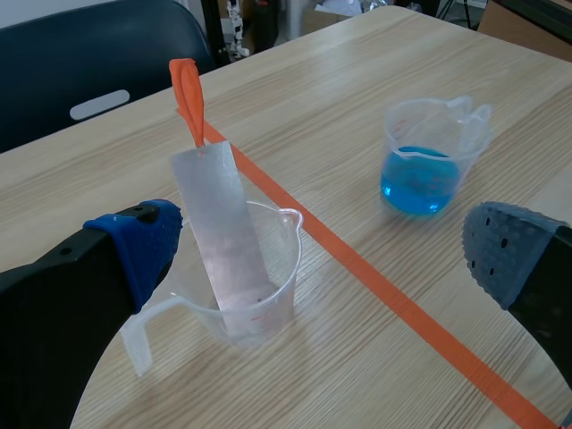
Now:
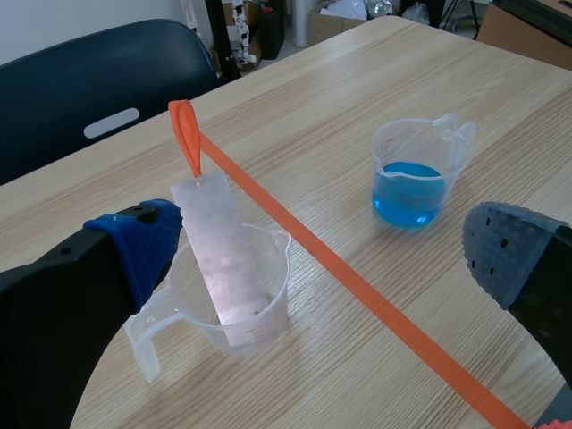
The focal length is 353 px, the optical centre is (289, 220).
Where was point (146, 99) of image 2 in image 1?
[137, 81]
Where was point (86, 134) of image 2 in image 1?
[72, 115]
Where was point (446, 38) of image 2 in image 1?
[450, 29]
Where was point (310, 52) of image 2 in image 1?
[309, 38]
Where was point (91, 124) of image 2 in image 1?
[78, 105]
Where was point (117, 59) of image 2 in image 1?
[107, 36]
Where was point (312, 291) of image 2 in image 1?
[318, 280]
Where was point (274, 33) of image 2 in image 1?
[268, 27]
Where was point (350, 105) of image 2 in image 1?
[354, 90]
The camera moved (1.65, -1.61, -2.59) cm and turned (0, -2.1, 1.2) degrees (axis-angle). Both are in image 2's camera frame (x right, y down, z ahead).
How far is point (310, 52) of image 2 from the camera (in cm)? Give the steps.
Same point in image 1: (309, 38)
Lens distortion: small
Without the rotation = (309, 38) rotated by (0, 2.1, -1.2) degrees = (318, 37)
Shift in y = 37 - 52 = -15 px
Pixels from centre = 37 - 220 = -183 px
Depth = (focal length * move down - pixels from centre * move ahead) / shift = (353 * (-1.61) - (-183) * (-2.59)) / (-15) = (-568.33 - 473.97) / (-15) = -1042.3 / (-15) = 69.5 cm
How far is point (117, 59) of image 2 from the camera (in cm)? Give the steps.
Same point in image 1: (107, 36)
Lens distortion: small
Without the rotation = (107, 36) rotated by (0, 2.1, -1.2) degrees = (119, 43)
Shift in y = 43 - 59 = -16 px
Pixels from centre = 43 - 220 = -177 px
Depth = (focal length * move down - pixels from centre * move ahead) / shift = (353 * (-1.61) - (-177) * (-2.59)) / (-16) = (-568.33 - 458.43) / (-16) = -1026.76 / (-16) = 64.2 cm
